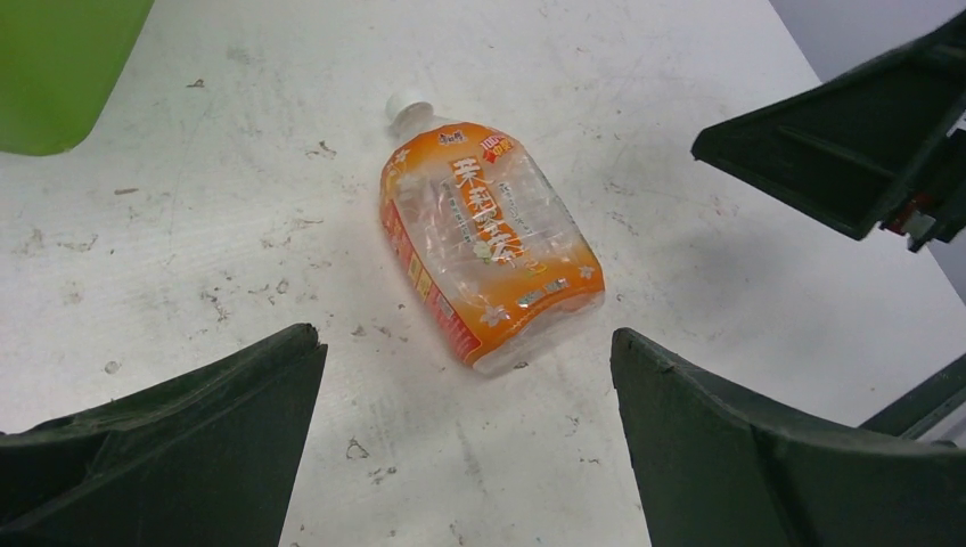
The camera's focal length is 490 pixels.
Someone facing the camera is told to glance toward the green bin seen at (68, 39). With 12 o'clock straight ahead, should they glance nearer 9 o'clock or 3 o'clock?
3 o'clock

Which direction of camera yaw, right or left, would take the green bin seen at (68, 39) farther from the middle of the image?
Right

